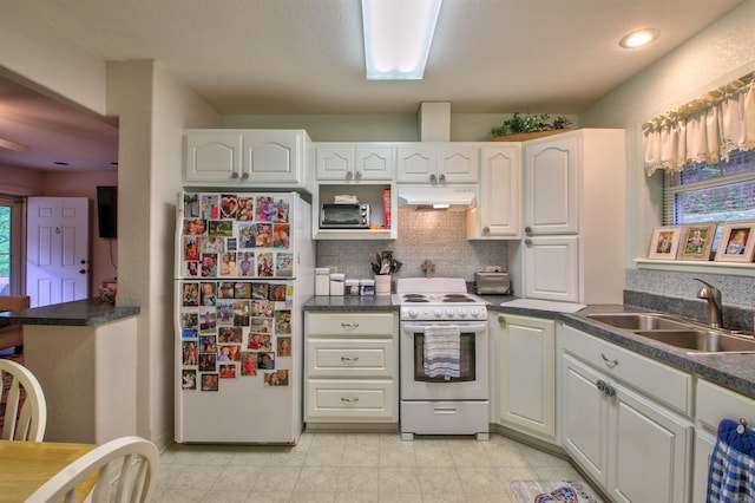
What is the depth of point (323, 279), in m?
2.76
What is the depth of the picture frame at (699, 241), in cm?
192.2
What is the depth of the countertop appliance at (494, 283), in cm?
276.0
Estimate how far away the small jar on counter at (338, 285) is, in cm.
276.8
